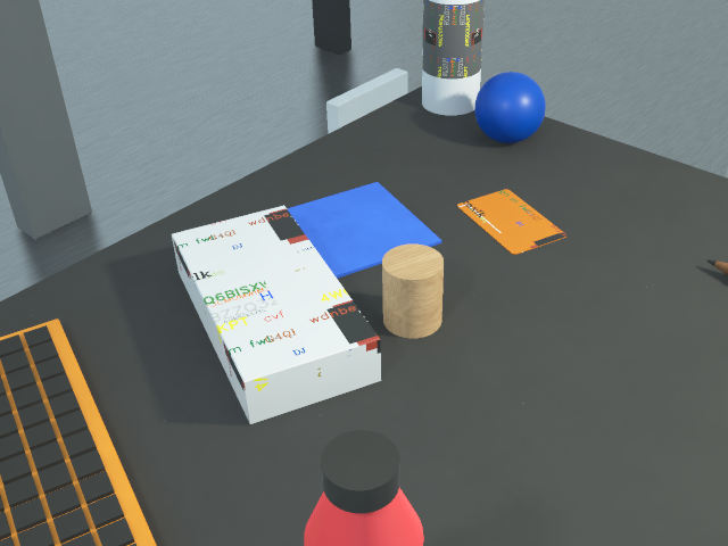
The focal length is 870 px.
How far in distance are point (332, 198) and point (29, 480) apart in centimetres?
36.2

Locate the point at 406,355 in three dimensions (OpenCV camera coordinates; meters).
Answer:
(0.029, 0.057, 0.599)

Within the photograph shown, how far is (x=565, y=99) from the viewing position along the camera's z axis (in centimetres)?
273.1

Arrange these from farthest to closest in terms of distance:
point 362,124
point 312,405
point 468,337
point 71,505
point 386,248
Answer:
point 362,124
point 386,248
point 468,337
point 312,405
point 71,505

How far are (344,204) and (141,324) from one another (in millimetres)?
212

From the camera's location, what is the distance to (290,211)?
748 mm

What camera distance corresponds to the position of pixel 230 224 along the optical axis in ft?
2.193

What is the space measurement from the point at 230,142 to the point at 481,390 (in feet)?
6.882

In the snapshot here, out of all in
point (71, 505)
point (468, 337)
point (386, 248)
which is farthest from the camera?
point (386, 248)

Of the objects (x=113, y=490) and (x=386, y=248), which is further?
(x=386, y=248)

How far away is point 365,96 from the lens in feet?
7.157

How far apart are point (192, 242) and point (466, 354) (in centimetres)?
22.0

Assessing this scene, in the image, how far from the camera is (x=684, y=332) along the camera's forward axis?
61.0cm

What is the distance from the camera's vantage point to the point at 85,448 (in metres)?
0.516

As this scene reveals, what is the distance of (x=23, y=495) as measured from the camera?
1.603ft

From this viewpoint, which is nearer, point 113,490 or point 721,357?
point 113,490

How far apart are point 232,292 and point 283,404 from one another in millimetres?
93

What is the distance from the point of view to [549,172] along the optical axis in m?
0.794

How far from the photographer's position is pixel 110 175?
242.3cm

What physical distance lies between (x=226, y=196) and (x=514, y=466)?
381 mm

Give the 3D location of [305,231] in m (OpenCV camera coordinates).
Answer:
(-0.049, -0.034, 0.721)

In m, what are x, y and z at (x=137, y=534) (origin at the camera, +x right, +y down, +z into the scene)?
(-0.122, 0.141, 0.469)
